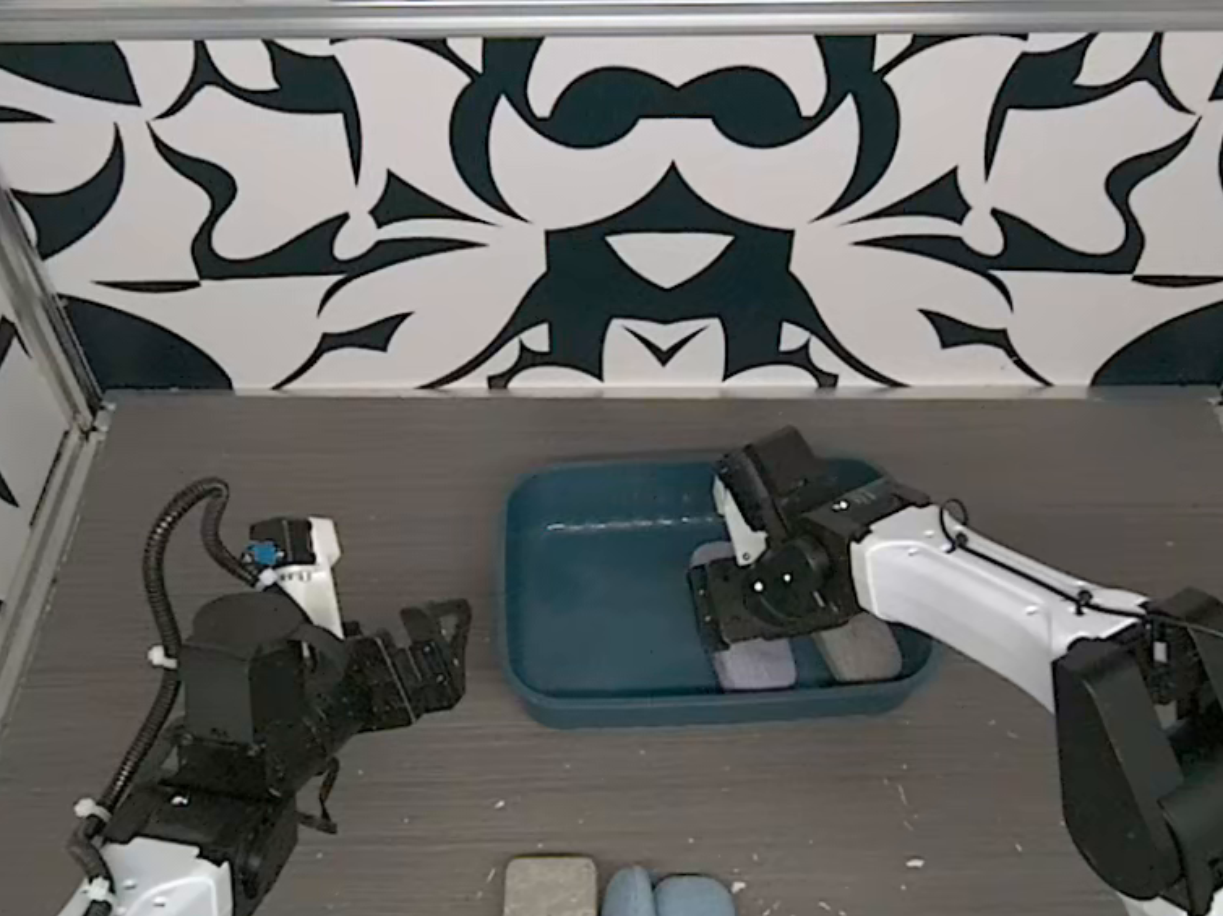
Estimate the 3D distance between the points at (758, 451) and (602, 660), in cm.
26.5
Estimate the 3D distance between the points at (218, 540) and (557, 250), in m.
0.542
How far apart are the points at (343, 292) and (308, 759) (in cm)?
60.3
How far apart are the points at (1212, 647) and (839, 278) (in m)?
0.670
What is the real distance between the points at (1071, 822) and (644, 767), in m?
0.425
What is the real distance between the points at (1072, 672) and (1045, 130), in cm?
65.8
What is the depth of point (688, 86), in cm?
102.3
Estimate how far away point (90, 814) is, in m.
0.638
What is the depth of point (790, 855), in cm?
93.1
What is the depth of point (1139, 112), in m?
1.044
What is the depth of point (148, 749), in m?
0.657
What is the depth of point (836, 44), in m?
1.002
